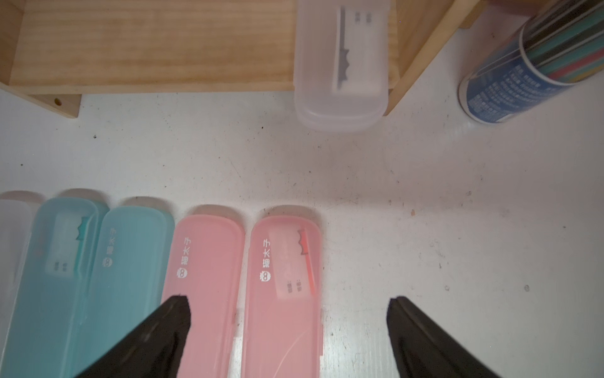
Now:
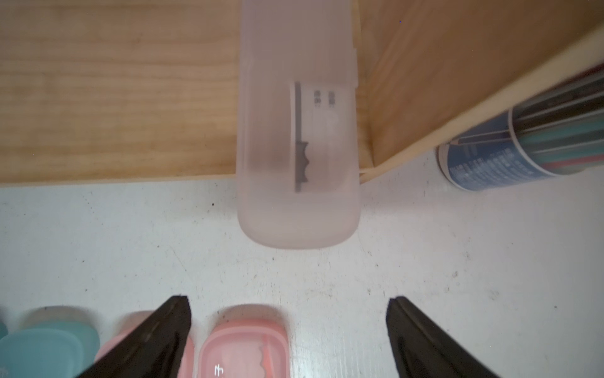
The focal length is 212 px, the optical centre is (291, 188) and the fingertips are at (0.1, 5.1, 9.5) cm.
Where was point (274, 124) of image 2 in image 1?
[323, 37]
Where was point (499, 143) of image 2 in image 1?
[511, 62]
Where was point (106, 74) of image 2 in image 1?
[197, 10]
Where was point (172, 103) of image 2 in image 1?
[244, 30]
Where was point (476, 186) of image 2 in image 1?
[492, 114]
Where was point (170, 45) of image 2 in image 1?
out of view
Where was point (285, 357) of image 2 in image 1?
[319, 244]
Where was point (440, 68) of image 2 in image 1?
out of view
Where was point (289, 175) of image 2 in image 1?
[333, 74]
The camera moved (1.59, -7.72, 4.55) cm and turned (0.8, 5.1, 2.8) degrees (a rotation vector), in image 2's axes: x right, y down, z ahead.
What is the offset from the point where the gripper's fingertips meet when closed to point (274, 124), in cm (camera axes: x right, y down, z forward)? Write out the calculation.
Same point in image 1: (323, 37)
Lens distortion: small, but non-square pixels can throw off triangulation
Depth by eye ~ 13.2 cm
Right of the camera ~ -1.1 cm
Down from the camera ~ -3.7 cm
From the fingertips = (right, down, depth) - fingertips = (-1.1, -3.7, 13.2) - (0.1, 5.1, 9.5) = (-1.2, -8.8, 3.7) cm
Between the fingers? no
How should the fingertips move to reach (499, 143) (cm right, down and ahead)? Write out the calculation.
Same point in image 1: (511, 62)
Lens distortion: small, but non-square pixels can throw off triangulation
Depth by eye ~ 15.6 cm
Right of the camera ~ 15.4 cm
Down from the camera ~ -3.1 cm
From the fingertips = (right, down, depth) - fingertips = (15.4, -3.1, 15.6) - (0.1, 5.1, 9.5) = (15.3, -8.2, 6.1) cm
Between the fingers? no
